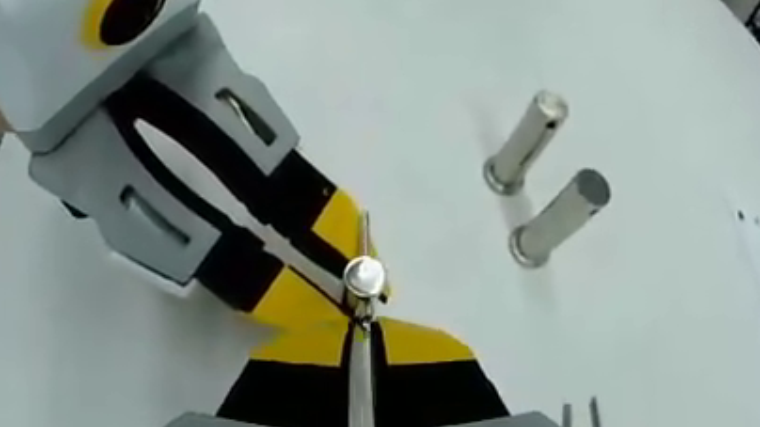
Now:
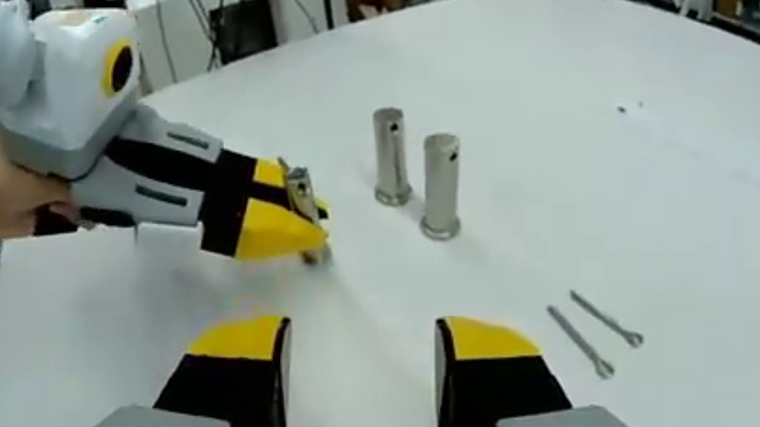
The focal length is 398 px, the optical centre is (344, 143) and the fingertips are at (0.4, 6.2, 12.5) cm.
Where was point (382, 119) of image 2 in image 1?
[546, 105]
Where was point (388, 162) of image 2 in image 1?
[522, 146]
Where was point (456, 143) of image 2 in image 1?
[605, 202]
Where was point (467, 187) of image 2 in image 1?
[581, 234]
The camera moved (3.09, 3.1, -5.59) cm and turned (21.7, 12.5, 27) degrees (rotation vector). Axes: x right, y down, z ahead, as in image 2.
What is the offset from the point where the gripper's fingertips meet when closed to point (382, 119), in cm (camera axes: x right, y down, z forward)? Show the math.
Same point in image 1: (546, 105)
Lens distortion: too large to triangulate
Depth by eye ≈ 24.4 cm
Right of the camera = (x − centre x) × depth / focal length = (382 − 344) × 24.4 / 398 = 2.3 cm
Down from the camera = (y − centre y) × depth / focal length = (119 − 143) × 24.4 / 398 = -1.5 cm
Offset = (right, down, depth) − fingertips = (2.3, -1.5, 24.4) − (0.4, 6.2, 12.5) = (1.9, -7.7, 11.9) cm
Between the fingers? no
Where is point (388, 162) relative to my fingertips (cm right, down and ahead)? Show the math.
Same point in image 1: (522, 146)
Lens distortion: small
Without the rotation = (522, 146) rotated by (-21.7, -12.5, -27) degrees = (450, 232)
Parallax in y = 232 − 162 = 70 px
Pixels from centre = 232 − 143 = 89 px
Depth = (focal length × move down − pixels from centre × move ahead) / parallax = (398 × 3.1 − 89 × (-5.59)) / 70 = (1233.8 − (-497.51)) / 70 = 1731.31 / 70 = 24.7 cm
Right of the camera = (x − centre x) × depth / focal length = (388 − 344) × 24.7 / 398 = 2.7 cm
Down from the camera = (y − centre y) × depth / focal length = (162 − 143) × 24.7 / 398 = 1.2 cm
Offset = (right, down, depth) − fingertips = (2.7, 1.2, 24.7) − (0.4, 6.2, 12.5) = (2.3, -5.0, 12.2) cm
Between the fingers? no
